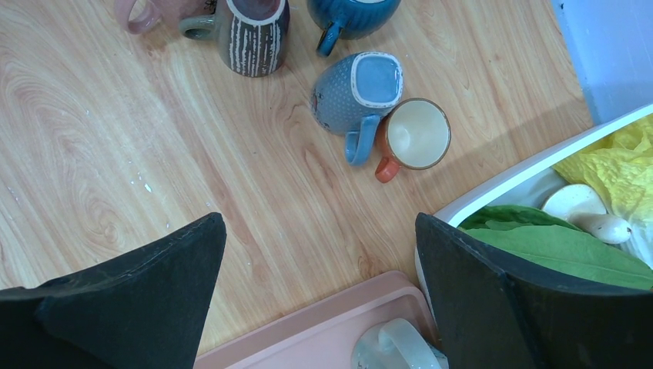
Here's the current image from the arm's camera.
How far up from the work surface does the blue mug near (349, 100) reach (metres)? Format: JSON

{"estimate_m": 0.088}

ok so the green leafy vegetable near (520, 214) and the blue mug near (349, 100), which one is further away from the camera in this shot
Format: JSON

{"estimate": "green leafy vegetable"}

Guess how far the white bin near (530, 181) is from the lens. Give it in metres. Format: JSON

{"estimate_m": 0.388}

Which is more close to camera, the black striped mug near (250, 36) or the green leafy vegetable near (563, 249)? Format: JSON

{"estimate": "black striped mug"}

